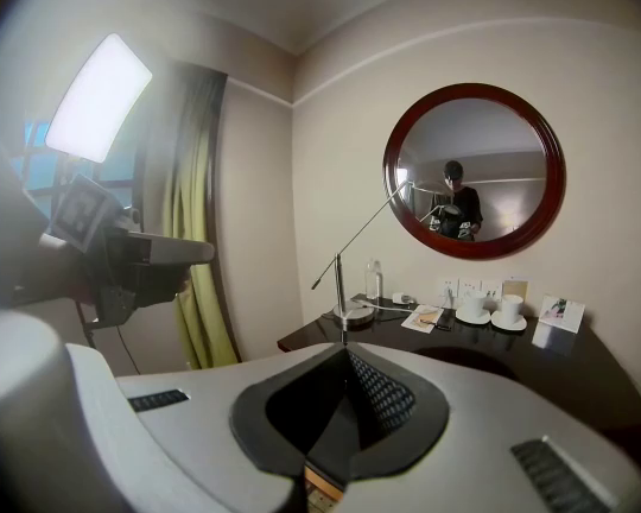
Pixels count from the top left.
What's the depth to the surface at column 308, row 95?
Approximately 43.9 inches
camera to the surface at column 331, row 126 longer than camera to the surface at column 365, row 124?
Yep
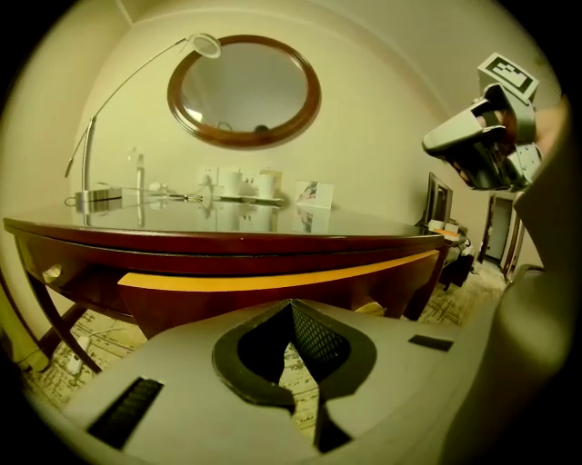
What's the depth to the surface at column 193, row 143?
Approximately 19.2 inches
camera to the surface at column 326, row 200 longer than camera to the surface at column 310, row 338?
Yep
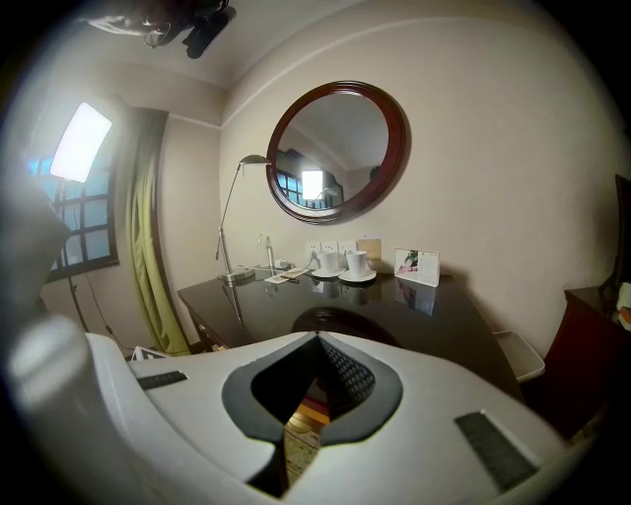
What's the depth to the card at column 417, row 263?
Approximately 17.8 inches
camera to the surface at column 419, row 198 longer than camera to the surface at column 316, row 255?
Nope
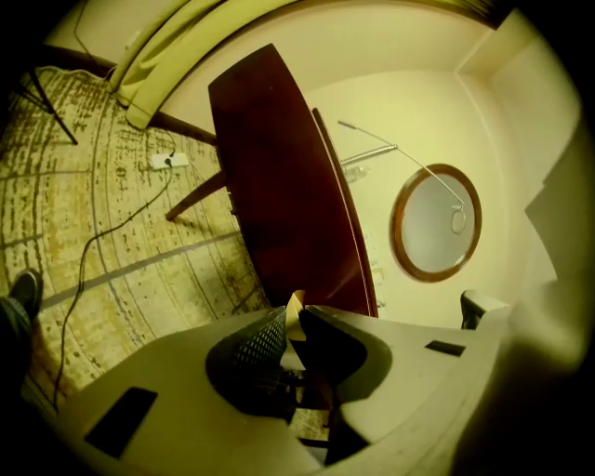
What's the depth to the surface at column 170, row 293?
Approximately 18.6 inches
camera to the surface at column 197, row 312 longer than camera to the surface at column 209, row 215?
Nope
